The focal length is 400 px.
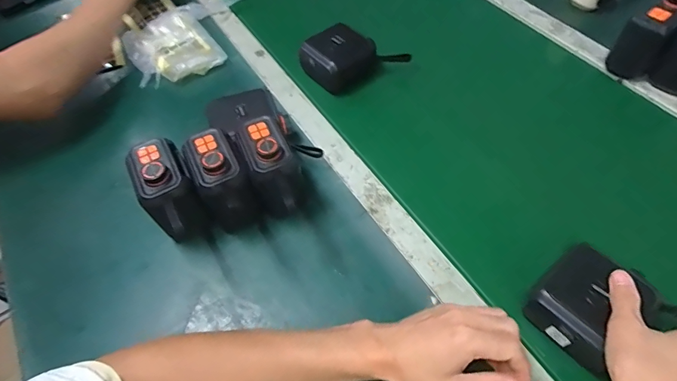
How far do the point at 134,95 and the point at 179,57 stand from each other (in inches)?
3.62

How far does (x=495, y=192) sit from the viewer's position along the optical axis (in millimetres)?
792

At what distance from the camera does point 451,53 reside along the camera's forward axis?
2.755 feet

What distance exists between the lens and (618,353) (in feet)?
1.00

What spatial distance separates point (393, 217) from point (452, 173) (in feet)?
1.29

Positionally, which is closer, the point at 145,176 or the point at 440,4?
the point at 145,176

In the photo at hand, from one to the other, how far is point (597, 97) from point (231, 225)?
64.8 centimetres

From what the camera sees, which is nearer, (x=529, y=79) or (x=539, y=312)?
(x=539, y=312)

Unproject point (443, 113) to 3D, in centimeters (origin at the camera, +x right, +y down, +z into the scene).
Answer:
(22.3, -16.2, 83.7)

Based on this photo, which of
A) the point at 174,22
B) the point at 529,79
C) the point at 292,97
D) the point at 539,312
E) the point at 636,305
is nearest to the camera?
the point at 636,305

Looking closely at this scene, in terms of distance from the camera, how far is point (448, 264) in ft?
1.44

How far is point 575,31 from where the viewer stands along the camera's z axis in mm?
657

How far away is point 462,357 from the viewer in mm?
318

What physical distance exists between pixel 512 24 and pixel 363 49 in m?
0.38

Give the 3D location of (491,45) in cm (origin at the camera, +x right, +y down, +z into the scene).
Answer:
(31.0, -29.3, 80.0)

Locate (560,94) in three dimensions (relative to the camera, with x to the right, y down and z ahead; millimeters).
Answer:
(404, -175, 719)

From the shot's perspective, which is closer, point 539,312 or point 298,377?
point 298,377

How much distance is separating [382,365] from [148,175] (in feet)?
0.95

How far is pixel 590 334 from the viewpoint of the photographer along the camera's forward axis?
1.132 ft

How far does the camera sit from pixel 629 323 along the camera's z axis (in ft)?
1.04

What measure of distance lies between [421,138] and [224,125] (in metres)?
0.47

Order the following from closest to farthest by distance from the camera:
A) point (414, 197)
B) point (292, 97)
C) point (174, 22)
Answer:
1. point (292, 97)
2. point (174, 22)
3. point (414, 197)

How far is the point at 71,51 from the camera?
0.55 metres
